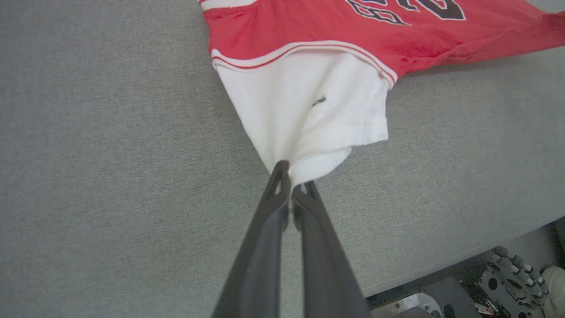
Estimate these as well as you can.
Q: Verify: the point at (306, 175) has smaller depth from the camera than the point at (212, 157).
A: Yes.
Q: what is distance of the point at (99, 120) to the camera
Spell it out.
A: Nineteen centimetres.
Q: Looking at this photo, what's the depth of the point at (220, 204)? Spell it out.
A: Nineteen centimetres.
